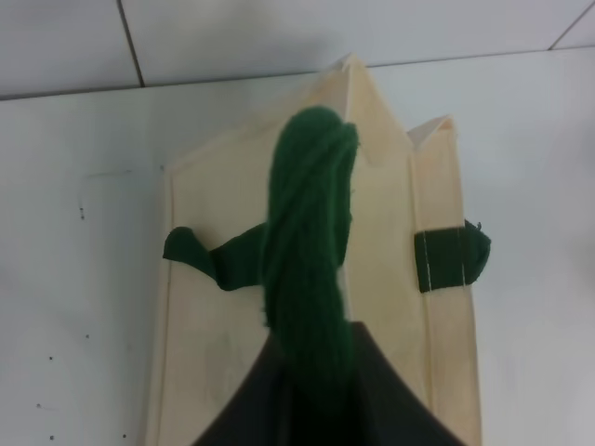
Operator: depth of the point at (500, 386)
(Unit: centimetres) Roughly is fine. Digits only.
Robot: 48
Operator: If you stretched a string from the point at (183, 214) straight to the point at (106, 79), how long would it be, in centimetres? Roughly is fine. Digits only.
Robot: 14
Operator: Please tell me whether the point at (49, 18) or the point at (40, 115) is farther from the camera.
Robot: point at (40, 115)
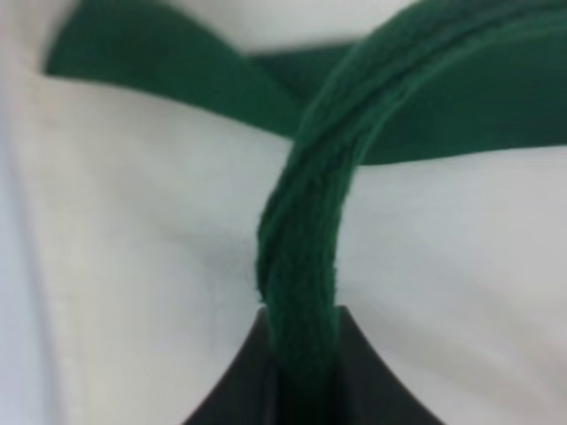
Operator: depth of the point at (65, 382)
(Unit: centimetres) Roughly is fine. Digits only.
Robot: 22
